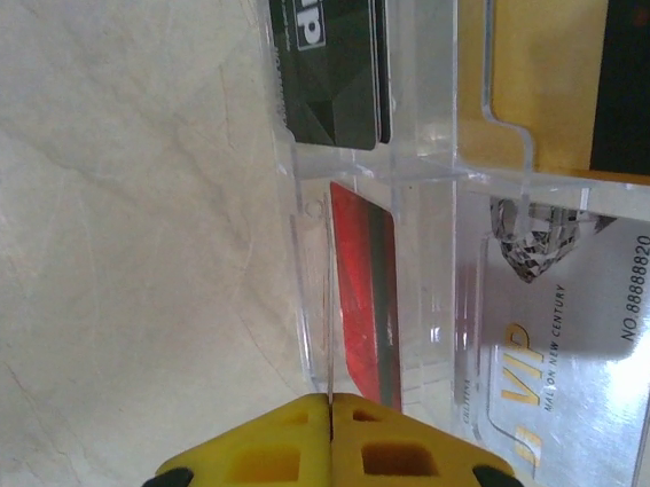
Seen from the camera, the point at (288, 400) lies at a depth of 20.2 centimeters.
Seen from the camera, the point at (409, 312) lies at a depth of 13.4 centimeters.
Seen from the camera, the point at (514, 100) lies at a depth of 10.6 centimeters.
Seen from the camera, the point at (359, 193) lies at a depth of 13.4 centimeters.
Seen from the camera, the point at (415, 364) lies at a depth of 14.0 centimeters.
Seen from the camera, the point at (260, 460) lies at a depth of 7.1 centimeters.
